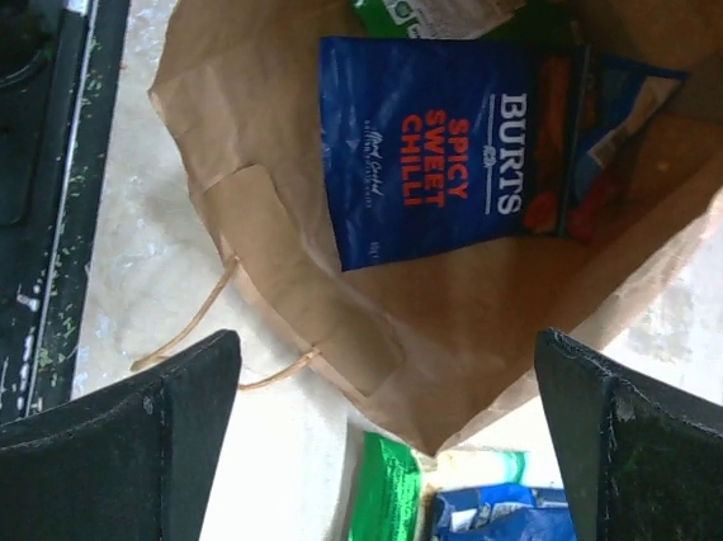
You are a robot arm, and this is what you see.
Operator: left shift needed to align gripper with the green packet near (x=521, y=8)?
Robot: no
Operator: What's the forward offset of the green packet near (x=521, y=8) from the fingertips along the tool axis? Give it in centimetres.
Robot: 27.2 centimetres
